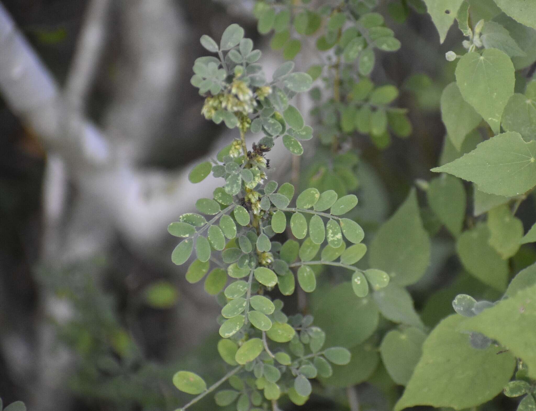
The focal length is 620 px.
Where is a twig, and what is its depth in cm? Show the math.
Location: (212, 387)
Endpoints: (179, 410), (241, 366)
Span in pixels = √((241 − 179)² + (410 − 366)²) = 76 px
Real span ≈ 2.8 cm
Distance from the camera = focal length × real span ÷ span in pixels = 620 × 2.8 ÷ 76 = 22.8 cm
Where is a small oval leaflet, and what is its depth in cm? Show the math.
Location: (189, 382)
Endpoints: (173, 377), (206, 388)
Span in pixels = √((206 − 173)² + (388 − 377)²) = 35 px
Real span ≈ 1.3 cm
Distance from the camera = focal length × real span ÷ span in pixels = 620 × 1.3 ÷ 35 = 23.0 cm
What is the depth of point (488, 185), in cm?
21.7
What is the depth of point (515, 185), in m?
0.22
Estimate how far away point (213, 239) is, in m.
0.22
